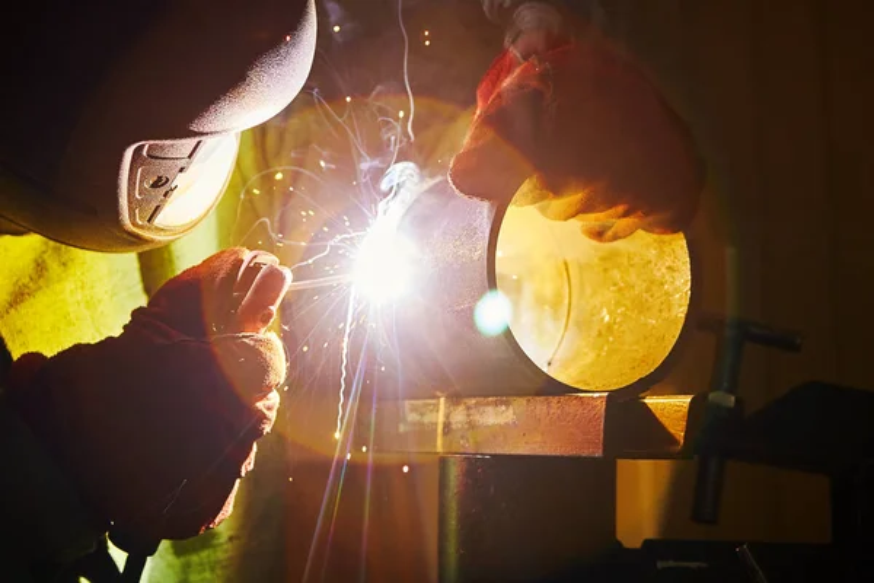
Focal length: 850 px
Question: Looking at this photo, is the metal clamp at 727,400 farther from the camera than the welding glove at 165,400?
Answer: Yes.

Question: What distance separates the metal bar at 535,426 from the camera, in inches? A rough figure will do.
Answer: 23in.

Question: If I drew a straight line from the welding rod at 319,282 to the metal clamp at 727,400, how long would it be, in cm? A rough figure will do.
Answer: 34cm.

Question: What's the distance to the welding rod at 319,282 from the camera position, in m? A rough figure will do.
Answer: 0.72m.

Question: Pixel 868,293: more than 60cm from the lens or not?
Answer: Yes.

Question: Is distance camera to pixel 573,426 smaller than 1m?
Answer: Yes.

